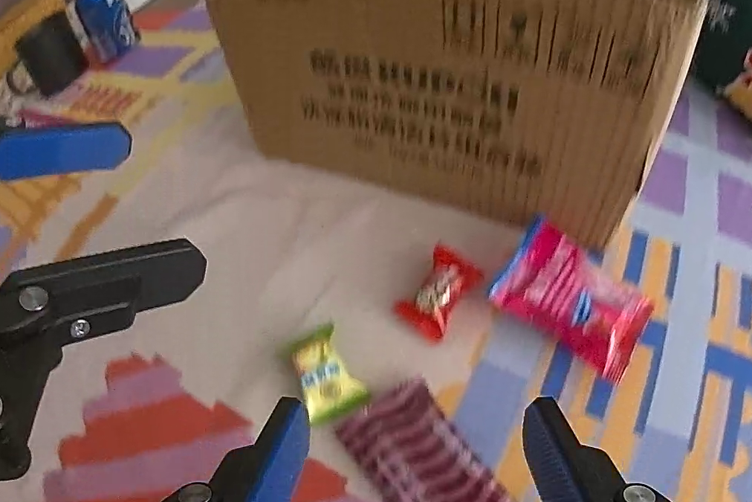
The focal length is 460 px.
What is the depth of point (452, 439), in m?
0.184
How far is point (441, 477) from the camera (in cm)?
17.6
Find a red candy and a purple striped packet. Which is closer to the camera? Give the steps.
Red candy: pixel (452, 275), depth ≈ 21.7 cm
Purple striped packet: pixel (411, 453), depth ≈ 18.2 cm
Compare the depths: 18.2 < 21.7
Answer: purple striped packet
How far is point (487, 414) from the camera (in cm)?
19.7
